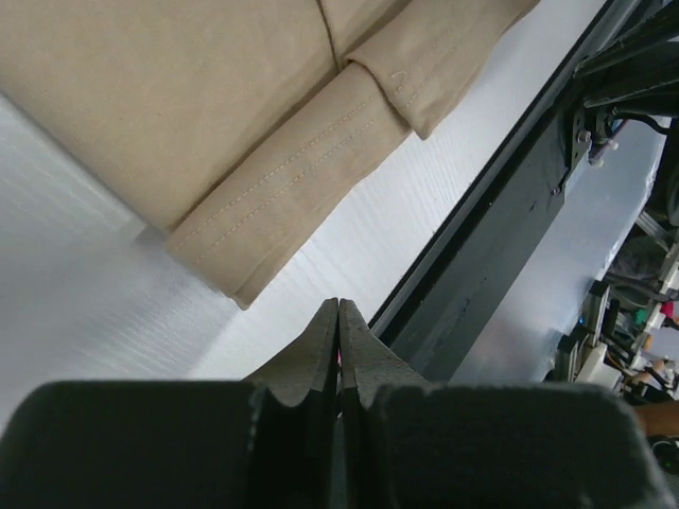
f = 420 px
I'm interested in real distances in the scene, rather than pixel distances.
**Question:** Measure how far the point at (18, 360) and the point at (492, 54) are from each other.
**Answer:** The segment joining the point at (18, 360) and the point at (492, 54) has a length of 10.7 inches.

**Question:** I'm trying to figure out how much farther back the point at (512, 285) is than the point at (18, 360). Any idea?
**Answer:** The point at (512, 285) is farther from the camera than the point at (18, 360) by 11.8 inches.

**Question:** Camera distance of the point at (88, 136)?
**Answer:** Relative to the camera, the point at (88, 136) sits at a depth of 4.4 inches.

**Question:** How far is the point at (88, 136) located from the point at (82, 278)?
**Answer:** In the real scene, the point at (88, 136) and the point at (82, 278) are separated by 1.7 inches, point to point.

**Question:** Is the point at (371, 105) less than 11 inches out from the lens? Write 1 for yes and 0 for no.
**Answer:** 1

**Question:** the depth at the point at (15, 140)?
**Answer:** The camera's distance to the point at (15, 140) comes out to 4.1 inches.

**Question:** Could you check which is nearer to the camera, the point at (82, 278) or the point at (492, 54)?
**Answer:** In the depth comparison of the point at (82, 278) and the point at (492, 54), the closer one is the point at (82, 278).

